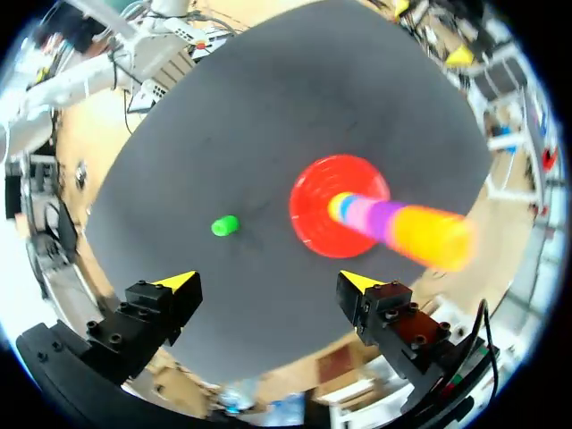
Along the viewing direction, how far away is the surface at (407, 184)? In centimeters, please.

I'd estimate 28.3 centimeters.

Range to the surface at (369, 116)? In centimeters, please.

It's about 28.2 centimeters away.

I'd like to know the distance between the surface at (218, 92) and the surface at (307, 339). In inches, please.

Approximately 21.7 inches.

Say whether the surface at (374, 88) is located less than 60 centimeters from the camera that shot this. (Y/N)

Y

